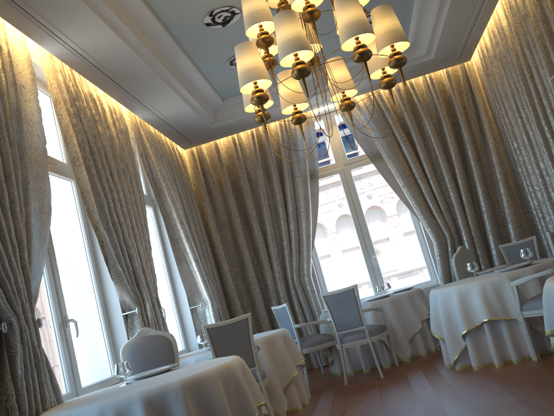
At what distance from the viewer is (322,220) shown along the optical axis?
16.4 meters

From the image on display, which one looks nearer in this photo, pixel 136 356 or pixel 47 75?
pixel 136 356

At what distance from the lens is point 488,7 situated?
759 centimetres

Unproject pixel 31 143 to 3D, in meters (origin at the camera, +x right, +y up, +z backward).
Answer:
(-2.19, 0.57, -5.15)

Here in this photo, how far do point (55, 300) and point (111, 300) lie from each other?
3.28 feet

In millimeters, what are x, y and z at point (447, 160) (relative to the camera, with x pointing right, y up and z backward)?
(2771, 768, -9569)

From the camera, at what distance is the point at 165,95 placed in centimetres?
752

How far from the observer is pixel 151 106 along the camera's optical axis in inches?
305

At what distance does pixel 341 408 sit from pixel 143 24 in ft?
14.3

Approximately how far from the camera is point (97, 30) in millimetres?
5549

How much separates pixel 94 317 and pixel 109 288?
1.14 ft

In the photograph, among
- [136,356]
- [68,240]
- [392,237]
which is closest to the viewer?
[136,356]

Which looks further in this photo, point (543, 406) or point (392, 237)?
point (392, 237)

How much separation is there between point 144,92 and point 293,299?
4085mm

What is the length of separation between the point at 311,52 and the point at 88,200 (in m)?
2.94

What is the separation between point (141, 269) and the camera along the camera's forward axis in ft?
21.1

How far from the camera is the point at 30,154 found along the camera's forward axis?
5097 mm

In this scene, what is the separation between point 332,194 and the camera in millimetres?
16499

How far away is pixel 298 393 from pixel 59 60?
442 cm

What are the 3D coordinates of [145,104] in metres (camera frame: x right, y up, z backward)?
(-1.73, 1.36, -7.64)

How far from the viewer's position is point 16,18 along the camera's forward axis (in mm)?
5019

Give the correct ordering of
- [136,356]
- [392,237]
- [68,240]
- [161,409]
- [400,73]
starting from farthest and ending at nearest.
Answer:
1. [392,237]
2. [68,240]
3. [136,356]
4. [400,73]
5. [161,409]

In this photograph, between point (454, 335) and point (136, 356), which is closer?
point (136, 356)
